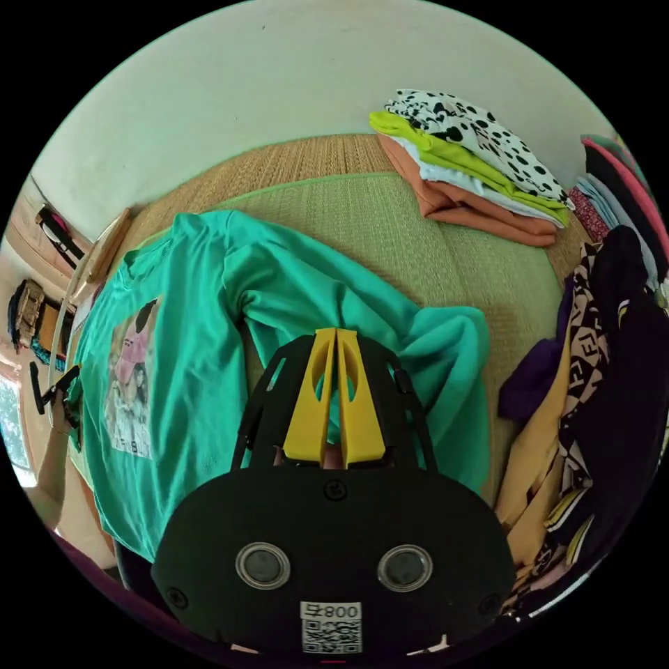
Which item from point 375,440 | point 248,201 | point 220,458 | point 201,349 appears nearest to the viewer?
point 375,440

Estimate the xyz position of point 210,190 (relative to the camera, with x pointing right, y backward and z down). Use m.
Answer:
(-0.298, -0.330, -0.356)

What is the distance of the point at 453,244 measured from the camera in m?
0.209

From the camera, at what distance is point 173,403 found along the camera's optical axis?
0.182 m

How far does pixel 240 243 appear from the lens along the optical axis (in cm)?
23.4

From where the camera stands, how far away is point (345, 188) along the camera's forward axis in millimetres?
262

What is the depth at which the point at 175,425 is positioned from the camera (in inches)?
6.92

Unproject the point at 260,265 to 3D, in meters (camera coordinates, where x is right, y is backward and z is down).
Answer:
(-0.085, -0.208, -0.085)

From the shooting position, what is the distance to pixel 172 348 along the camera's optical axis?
210mm

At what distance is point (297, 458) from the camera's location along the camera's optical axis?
0.059 meters

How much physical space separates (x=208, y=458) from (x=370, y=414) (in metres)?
0.200

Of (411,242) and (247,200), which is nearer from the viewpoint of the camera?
(411,242)

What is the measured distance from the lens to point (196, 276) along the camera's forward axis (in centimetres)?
23.4

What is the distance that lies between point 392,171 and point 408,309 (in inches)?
11.53

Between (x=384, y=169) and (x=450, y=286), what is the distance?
0.272 m

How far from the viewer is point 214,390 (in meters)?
0.182

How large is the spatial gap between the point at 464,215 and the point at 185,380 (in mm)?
410

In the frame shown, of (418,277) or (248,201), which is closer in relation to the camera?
(418,277)

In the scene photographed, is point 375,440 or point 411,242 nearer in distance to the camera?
point 375,440

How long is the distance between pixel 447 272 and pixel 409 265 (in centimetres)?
4.7

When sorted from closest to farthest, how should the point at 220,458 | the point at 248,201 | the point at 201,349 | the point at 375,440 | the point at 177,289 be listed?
the point at 375,440
the point at 220,458
the point at 201,349
the point at 177,289
the point at 248,201

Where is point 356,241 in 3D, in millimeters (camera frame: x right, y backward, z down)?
(28, -227, -122)

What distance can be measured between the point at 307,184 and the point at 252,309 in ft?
0.843
